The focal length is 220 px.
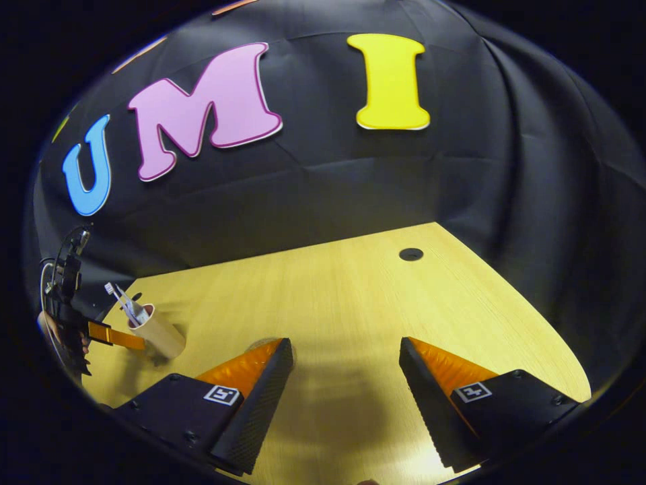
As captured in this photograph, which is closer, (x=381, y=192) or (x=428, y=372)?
(x=428, y=372)

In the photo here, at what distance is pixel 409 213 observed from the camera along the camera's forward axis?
1.765ft

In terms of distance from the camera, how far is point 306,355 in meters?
0.270

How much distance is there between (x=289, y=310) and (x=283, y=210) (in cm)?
26.4

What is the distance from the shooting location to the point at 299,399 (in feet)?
0.661

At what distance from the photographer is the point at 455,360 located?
9.0 centimetres

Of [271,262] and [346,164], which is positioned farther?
[271,262]

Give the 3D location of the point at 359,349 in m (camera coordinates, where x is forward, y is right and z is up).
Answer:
(0.262, 0.047, -0.166)

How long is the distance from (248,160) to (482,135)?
56.0cm

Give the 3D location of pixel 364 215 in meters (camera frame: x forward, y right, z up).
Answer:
(0.536, 0.103, 0.078)

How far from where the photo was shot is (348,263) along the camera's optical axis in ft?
1.570

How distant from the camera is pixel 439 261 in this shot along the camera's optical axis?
1.332ft

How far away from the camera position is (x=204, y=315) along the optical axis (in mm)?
388

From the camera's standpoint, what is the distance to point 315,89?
33.1 centimetres

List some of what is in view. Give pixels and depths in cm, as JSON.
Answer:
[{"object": "wooden tabletop", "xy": [348, 296], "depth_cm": 37.7}]

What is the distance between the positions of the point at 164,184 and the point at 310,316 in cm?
47.2

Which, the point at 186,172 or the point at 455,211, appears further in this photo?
the point at 455,211

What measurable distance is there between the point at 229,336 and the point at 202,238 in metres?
0.330
